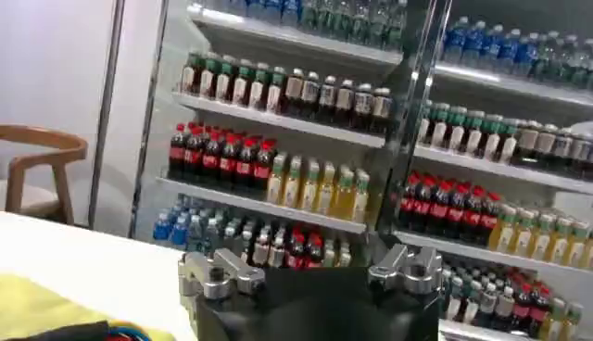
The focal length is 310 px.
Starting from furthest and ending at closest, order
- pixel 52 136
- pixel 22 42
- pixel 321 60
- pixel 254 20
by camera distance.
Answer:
pixel 22 42 > pixel 52 136 > pixel 321 60 > pixel 254 20

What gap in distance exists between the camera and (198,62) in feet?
4.075

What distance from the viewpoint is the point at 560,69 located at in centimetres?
118.9

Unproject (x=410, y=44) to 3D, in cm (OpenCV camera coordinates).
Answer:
(41.3, -49.7, 114.7)

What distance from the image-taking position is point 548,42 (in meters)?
1.198

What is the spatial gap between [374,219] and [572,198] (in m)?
1.155

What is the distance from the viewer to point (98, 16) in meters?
1.771

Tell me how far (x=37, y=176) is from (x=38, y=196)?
64.0cm

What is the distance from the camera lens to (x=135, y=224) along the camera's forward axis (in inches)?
48.05

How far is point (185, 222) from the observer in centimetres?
130.9

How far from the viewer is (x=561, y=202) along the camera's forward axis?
5.067 ft

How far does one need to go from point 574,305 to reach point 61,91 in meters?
2.877

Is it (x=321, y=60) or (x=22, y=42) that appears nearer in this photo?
(x=321, y=60)

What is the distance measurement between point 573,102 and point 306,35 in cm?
107.9

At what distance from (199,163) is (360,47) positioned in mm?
808

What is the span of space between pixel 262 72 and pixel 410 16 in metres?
0.621

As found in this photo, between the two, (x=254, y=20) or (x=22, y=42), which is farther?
(x=22, y=42)

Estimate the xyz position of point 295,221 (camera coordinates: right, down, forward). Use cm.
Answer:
(-2.4, 21.2, 146.4)

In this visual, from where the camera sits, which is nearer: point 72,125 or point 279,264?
point 279,264

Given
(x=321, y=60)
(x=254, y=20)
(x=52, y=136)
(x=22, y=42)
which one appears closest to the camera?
(x=254, y=20)

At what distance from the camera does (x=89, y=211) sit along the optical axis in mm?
1893

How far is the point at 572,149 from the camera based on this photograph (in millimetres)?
1218

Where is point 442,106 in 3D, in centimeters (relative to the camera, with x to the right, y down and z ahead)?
(56.9, -28.1, 122.0)
